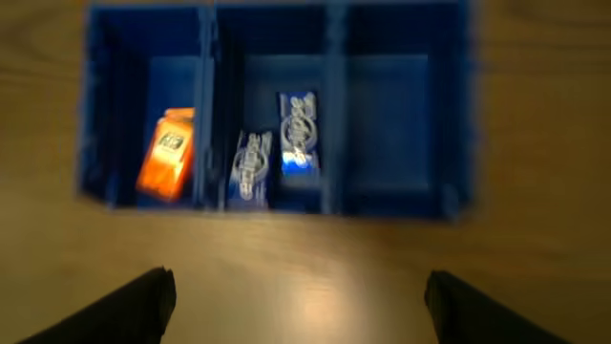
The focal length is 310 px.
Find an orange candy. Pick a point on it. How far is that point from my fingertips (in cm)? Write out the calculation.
Where the fingertips would meet: at (304, 271), depth ≈ 9.9 cm
Orange candy: at (164, 176), depth ≈ 27.0 cm
Forward = object depth − fingertip depth = 27.0 − 9.9 = 17.1 cm
Right of the fingertips ≈ -12.0 cm
Down from the fingertips ≈ -2.9 cm
Straight-line distance = √(forward² + right² + down²) = √(17.1² + (-12.0)² + (-2.9)²) = 21.1 cm
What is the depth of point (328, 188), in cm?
23.1
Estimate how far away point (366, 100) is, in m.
0.305
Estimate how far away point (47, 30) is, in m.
0.337
